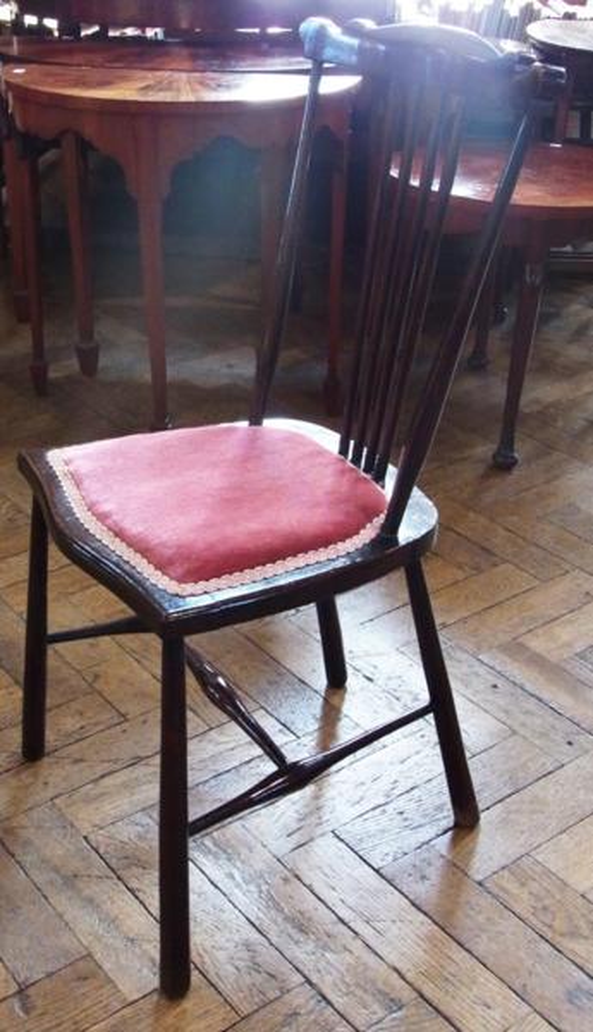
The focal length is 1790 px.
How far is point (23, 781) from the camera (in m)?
2.160
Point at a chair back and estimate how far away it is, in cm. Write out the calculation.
Pixel: (408, 226)
Edges: (387, 530), (439, 30)
Apparent size = √((439 - 387)² + (530 - 30)²) = 503 px
Actual size ≈ 53.6 cm
Depth = focal length · actual size / apparent size = 1790 · 53.6 / 503 = 190.7 cm
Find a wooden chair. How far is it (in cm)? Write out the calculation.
Pixel: (287, 473)
Edges: (164, 989), (459, 61)
Apparent size = √((459 - 164)² + (989 - 61)²) = 974 px
Actual size ≈ 103.5 cm
Depth = focal length · actual size / apparent size = 1790 · 103.5 / 974 = 190.2 cm
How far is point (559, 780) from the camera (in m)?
2.194
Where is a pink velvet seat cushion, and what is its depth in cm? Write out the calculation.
Pixel: (217, 504)
Edges: (66, 494), (382, 511)
Apparent size = √((382 - 66)² + (511 - 494)²) = 316 px
Actual size ≈ 33.8 cm
Depth = focal length · actual size / apparent size = 1790 · 33.8 / 316 = 191.5 cm
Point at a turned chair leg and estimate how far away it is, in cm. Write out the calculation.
Pixel: (172, 824)
Edges: (172, 638), (176, 996)
Apparent size = √((176 - 172)² + (996 - 638)²) = 358 px
Actual size ≈ 36.5 cm
Depth = focal length · actual size / apparent size = 1790 · 36.5 / 358 = 182.5 cm
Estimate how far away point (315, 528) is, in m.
1.874
